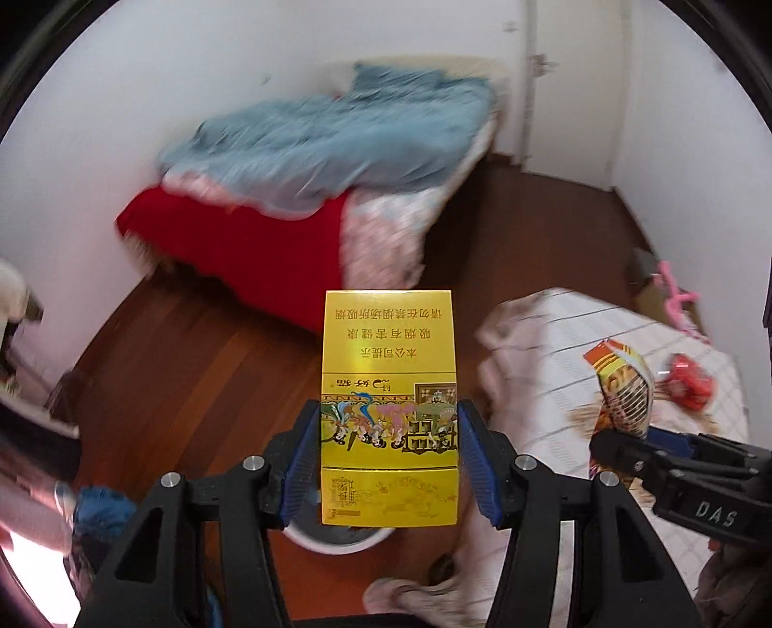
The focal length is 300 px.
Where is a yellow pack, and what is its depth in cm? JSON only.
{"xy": [390, 421], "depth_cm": 10.5}
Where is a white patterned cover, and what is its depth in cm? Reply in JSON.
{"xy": [537, 378], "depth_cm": 37.7}
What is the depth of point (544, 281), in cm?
112.6
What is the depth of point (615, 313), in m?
0.436
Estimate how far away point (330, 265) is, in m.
0.713
